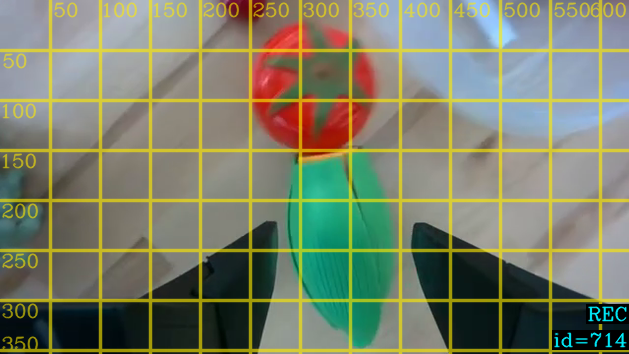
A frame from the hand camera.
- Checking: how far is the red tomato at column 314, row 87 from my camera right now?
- 12 centimetres or so.
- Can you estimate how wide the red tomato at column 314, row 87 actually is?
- Roughly 5 centimetres.
